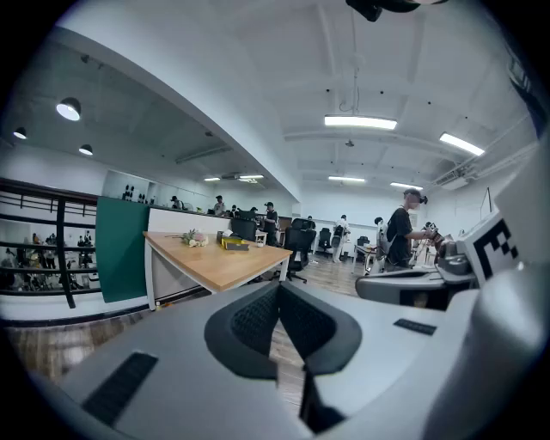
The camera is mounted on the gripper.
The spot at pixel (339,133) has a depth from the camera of 8.9 ft.
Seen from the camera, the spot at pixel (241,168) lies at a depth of 17.6 ft.
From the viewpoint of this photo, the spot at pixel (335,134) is 9.0 ft away.
